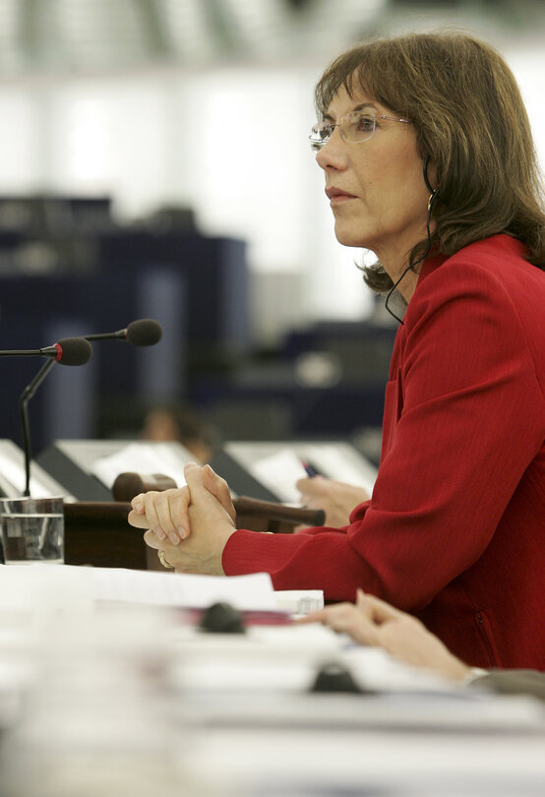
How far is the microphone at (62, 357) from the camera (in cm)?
383.1
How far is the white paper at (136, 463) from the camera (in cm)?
416.4
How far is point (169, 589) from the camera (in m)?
3.26
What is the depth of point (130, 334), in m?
3.92
